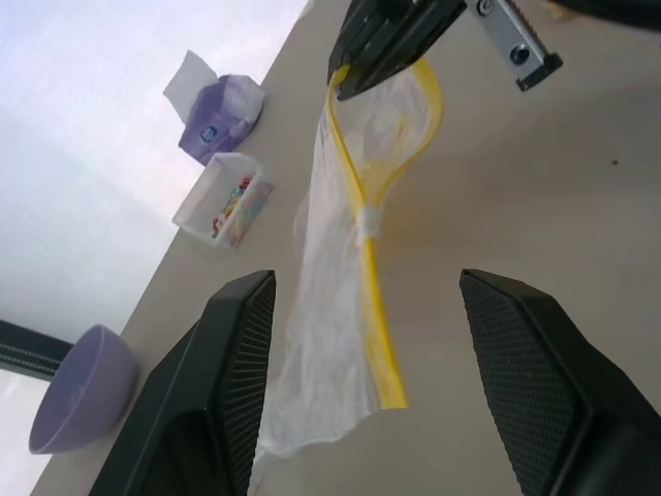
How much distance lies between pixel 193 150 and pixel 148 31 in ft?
1.02

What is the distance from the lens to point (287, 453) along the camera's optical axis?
9.34 inches

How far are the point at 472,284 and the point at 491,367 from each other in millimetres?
20

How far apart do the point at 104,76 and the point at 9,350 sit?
52.7 centimetres

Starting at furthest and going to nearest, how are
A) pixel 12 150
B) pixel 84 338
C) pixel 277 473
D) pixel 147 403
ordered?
pixel 12 150 > pixel 84 338 > pixel 277 473 > pixel 147 403

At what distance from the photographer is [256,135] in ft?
1.94

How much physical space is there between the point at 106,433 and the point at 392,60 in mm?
486

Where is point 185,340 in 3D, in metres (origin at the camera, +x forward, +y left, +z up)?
(0.073, 0.026, -0.016)

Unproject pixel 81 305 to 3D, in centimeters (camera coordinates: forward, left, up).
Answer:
(78.0, 48.1, -10.5)

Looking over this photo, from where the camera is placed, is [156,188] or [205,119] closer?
[205,119]

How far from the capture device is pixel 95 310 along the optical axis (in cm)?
79.5

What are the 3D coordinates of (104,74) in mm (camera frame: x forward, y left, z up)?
(736, 412, 324)

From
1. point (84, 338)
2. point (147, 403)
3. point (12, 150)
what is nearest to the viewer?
point (147, 403)

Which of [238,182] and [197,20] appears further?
[197,20]

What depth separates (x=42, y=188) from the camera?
71.5 cm

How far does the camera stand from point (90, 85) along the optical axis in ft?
2.38

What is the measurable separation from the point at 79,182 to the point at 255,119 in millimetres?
381

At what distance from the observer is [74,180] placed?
29.14 inches

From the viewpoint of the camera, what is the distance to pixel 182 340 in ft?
0.24

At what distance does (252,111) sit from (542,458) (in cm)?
62.2

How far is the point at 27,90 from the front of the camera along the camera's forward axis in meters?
0.68

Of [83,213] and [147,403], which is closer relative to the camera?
[147,403]

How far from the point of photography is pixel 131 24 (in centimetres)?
74.4
